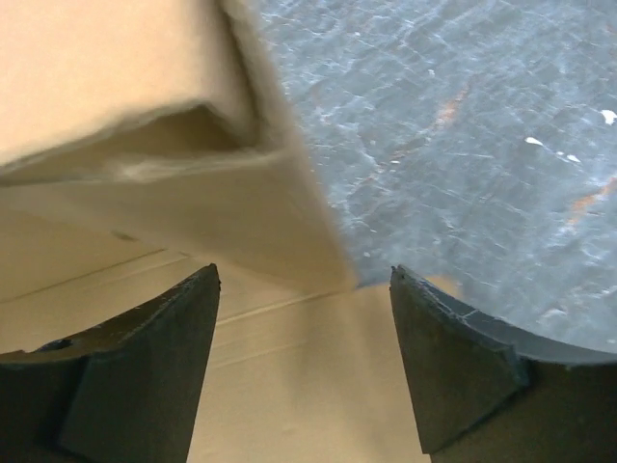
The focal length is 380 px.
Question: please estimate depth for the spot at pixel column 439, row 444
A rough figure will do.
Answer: 97 mm

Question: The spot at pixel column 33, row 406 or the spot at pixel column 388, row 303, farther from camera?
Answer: The spot at pixel column 388, row 303

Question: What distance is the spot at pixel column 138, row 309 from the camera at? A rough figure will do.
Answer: 99 mm

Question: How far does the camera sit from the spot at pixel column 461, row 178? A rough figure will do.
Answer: 235 mm

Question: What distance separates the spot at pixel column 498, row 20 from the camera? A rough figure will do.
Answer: 278 mm

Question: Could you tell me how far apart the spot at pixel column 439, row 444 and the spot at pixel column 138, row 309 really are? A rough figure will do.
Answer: 86 mm

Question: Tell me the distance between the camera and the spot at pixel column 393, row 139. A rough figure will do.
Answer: 255 mm

